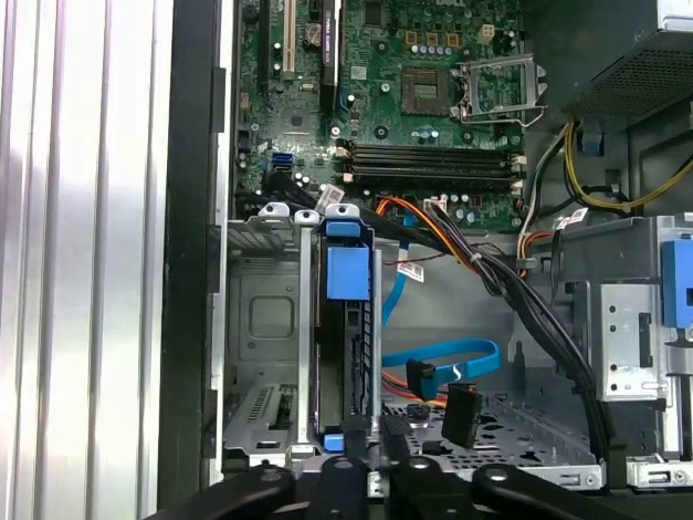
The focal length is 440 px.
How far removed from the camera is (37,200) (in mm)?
361

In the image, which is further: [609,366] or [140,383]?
[140,383]

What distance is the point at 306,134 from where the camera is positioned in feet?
1.20

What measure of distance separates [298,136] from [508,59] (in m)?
0.19

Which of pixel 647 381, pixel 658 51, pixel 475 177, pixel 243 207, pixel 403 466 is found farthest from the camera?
pixel 475 177

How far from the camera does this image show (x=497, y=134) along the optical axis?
38.0cm

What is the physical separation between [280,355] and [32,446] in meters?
0.21

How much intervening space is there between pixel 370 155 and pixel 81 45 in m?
0.27

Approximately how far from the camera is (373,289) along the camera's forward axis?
0.756 feet

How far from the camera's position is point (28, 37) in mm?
371

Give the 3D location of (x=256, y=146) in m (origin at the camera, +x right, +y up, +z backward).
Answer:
(-0.074, 0.093, -0.361)

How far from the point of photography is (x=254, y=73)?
365 millimetres

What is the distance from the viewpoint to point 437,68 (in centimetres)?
38.0

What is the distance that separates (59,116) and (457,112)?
1.108ft

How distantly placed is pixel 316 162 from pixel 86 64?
0.707ft

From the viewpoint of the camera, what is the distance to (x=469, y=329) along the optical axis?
385 mm

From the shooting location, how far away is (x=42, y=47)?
1.216 feet

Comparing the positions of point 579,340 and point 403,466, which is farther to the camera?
point 579,340

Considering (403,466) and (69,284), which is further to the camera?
(69,284)

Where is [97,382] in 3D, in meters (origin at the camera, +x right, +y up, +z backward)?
(-0.204, -0.100, -0.354)

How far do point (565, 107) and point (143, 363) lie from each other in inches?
15.76

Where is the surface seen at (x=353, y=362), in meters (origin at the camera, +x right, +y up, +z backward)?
(0.003, -0.052, -0.222)

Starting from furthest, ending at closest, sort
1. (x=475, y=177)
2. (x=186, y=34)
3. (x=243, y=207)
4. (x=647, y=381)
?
(x=475, y=177) → (x=243, y=207) → (x=647, y=381) → (x=186, y=34)
